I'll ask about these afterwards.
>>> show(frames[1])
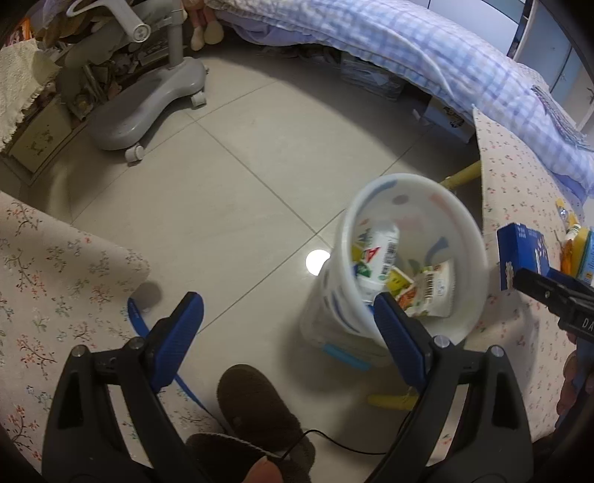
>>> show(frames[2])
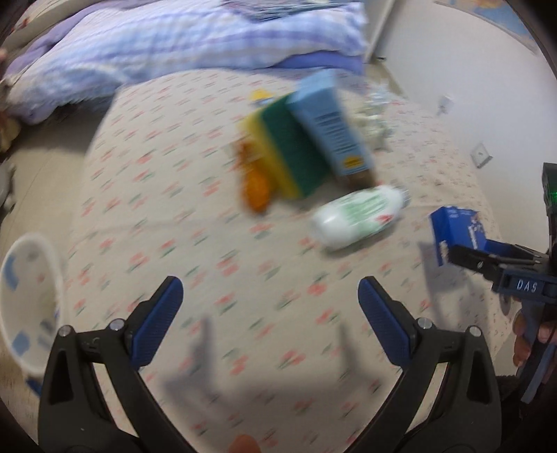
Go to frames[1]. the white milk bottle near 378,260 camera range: 276 mm.
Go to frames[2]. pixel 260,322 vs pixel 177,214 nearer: Pixel 260,322.
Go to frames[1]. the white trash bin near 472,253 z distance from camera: 201 mm.
